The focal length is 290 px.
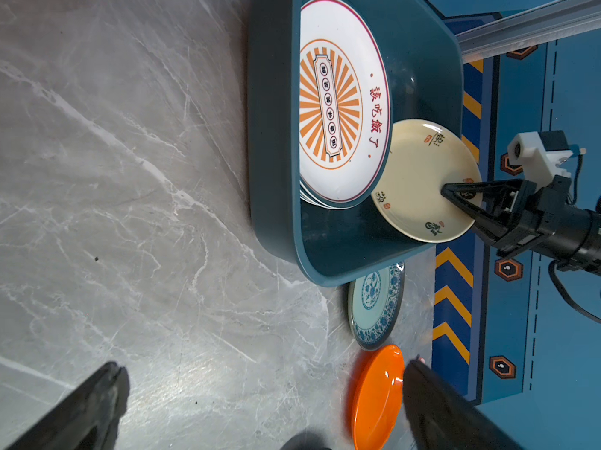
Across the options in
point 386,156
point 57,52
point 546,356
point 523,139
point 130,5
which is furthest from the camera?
point 546,356

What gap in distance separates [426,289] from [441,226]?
0.268 meters

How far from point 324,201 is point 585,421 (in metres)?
0.681

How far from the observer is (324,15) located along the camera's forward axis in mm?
261

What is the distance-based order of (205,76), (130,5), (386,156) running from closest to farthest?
(130,5)
(205,76)
(386,156)

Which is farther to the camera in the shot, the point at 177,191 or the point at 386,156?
the point at 386,156

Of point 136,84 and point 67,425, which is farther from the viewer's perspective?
point 136,84

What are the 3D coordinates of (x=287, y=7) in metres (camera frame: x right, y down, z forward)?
(-0.009, -0.131, 0.180)

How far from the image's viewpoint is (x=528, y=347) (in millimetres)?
635

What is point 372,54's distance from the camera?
31.5 cm

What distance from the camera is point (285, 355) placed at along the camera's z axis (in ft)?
1.008

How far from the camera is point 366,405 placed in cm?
45.0

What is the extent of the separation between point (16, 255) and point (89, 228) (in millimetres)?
36

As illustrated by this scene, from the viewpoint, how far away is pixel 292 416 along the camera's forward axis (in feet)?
1.069

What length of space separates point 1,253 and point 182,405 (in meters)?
0.160

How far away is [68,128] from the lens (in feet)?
0.484

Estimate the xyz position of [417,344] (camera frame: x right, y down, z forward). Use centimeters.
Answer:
(22.0, 21.5, 59.9)

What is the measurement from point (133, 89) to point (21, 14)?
60 mm

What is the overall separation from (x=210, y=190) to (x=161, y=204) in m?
0.041

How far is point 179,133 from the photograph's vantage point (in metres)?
0.197

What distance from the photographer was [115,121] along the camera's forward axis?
6.51 inches

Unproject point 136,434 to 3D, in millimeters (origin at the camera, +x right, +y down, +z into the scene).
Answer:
(-117, 138, 194)

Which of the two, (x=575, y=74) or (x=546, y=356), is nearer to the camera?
(x=575, y=74)
